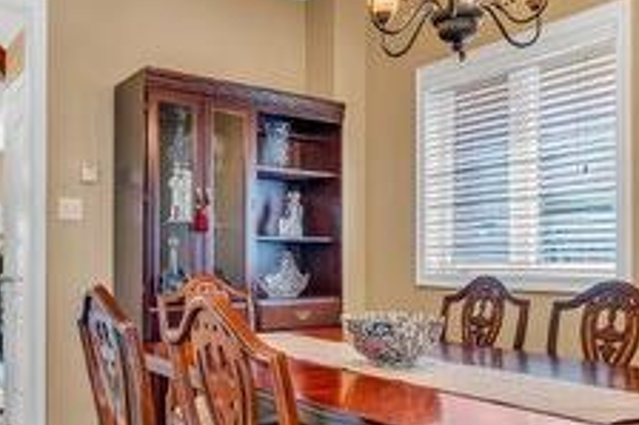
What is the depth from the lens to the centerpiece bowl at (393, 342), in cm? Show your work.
Opposite edges: (346, 335), (440, 335)
Physical span across the line of sight ≈ 27.6 cm
Span in the image = 440 - 346 = 94 px
Focal length ≈ 660 px
Depth = focal length × physical span / span in the image = 660 × 27.6 / 94 = 193.8 cm
